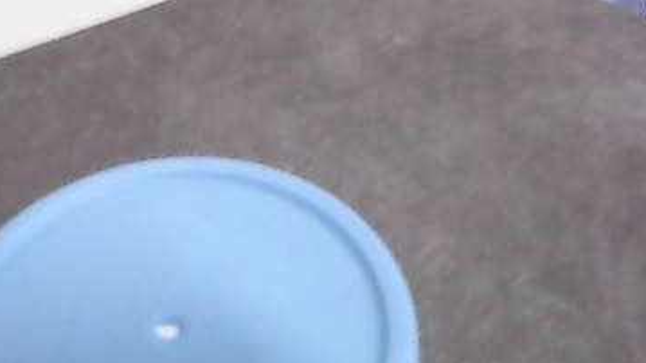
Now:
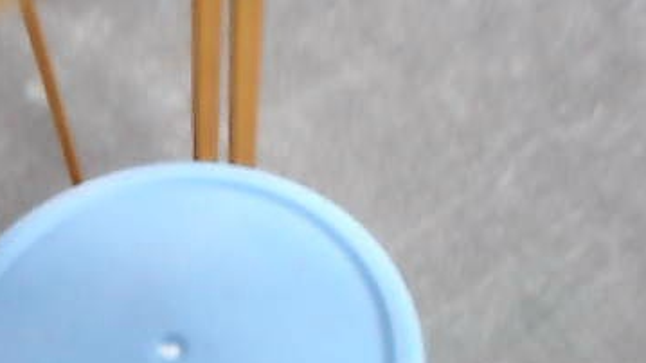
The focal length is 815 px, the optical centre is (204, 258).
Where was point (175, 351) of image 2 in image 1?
moved
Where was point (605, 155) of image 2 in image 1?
out of view
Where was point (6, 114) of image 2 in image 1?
out of view
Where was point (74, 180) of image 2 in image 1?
out of view
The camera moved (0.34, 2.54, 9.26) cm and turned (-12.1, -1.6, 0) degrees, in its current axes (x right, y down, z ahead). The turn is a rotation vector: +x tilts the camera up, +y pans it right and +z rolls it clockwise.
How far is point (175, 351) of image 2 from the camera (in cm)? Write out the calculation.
Same point in image 1: it moved, so can't triangulate
Depth ≈ 9.4 cm
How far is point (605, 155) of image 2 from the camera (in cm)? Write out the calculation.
Same point in image 1: out of view, so can't triangulate
Depth ≈ 30.8 cm
